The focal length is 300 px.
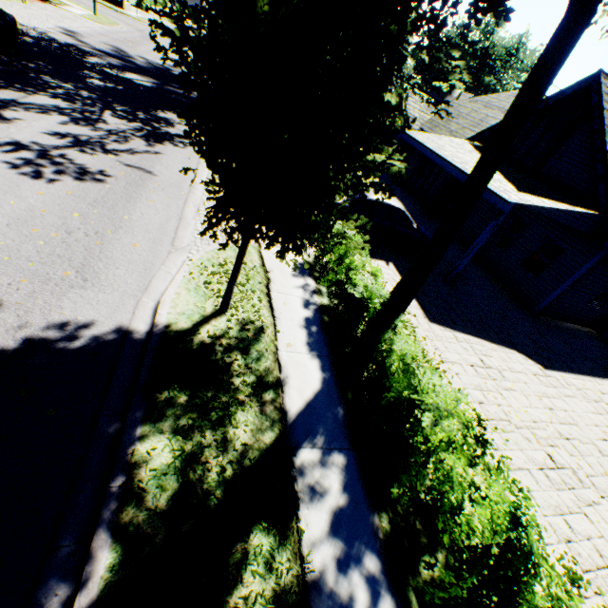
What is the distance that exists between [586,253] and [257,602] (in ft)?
47.0

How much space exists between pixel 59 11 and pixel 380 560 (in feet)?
112

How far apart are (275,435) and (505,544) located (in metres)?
2.83

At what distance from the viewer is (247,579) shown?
10.2 ft

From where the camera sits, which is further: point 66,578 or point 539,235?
point 539,235

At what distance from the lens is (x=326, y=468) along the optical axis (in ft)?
14.1

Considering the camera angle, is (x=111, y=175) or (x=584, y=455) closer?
(x=584, y=455)

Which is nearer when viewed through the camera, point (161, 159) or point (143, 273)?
point (143, 273)

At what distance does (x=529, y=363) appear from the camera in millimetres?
9164

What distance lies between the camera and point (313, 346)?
604 centimetres

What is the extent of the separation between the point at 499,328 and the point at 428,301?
2.77 m

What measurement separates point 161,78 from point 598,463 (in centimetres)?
2552

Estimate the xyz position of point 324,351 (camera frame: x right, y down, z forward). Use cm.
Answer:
(41, 94, 606)

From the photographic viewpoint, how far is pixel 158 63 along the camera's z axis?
21188mm

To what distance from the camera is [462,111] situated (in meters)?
21.0

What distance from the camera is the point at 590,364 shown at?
10859mm

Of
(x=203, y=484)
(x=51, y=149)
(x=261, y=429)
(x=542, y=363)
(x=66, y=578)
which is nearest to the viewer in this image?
(x=66, y=578)

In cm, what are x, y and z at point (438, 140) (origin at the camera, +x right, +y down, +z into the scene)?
(675, -823, 1527)

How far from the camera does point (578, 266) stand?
37.0 ft

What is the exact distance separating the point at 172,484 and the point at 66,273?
4.03 metres

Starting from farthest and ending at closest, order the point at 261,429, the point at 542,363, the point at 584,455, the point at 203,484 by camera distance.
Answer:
the point at 542,363, the point at 584,455, the point at 261,429, the point at 203,484

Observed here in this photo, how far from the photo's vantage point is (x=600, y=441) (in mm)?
7551

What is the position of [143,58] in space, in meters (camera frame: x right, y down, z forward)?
(-10.81, -16.59, 20.53)
